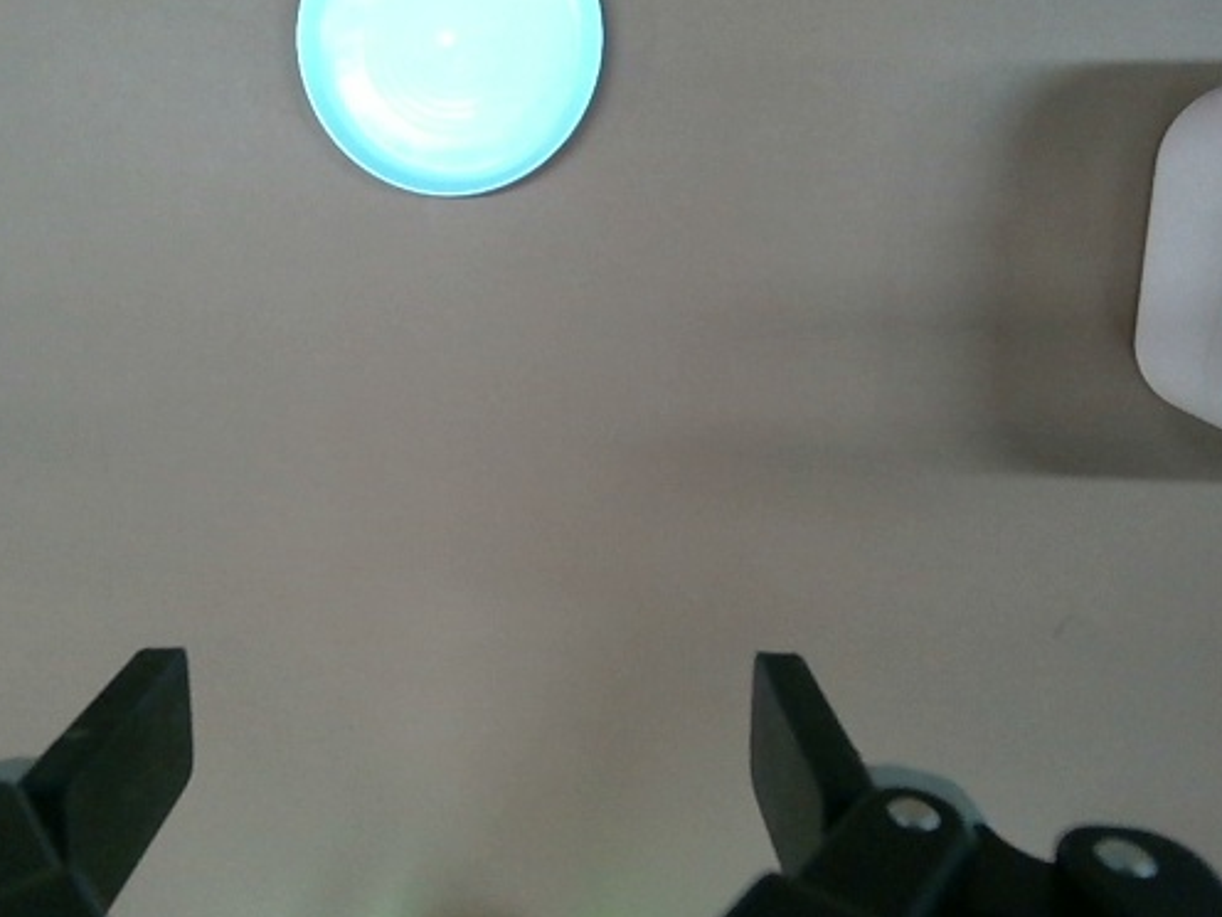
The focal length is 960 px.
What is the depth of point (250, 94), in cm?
60.3
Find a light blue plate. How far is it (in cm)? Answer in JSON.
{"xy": [449, 13], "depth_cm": 58.1}
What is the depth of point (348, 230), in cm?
61.3
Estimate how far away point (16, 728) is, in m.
0.685
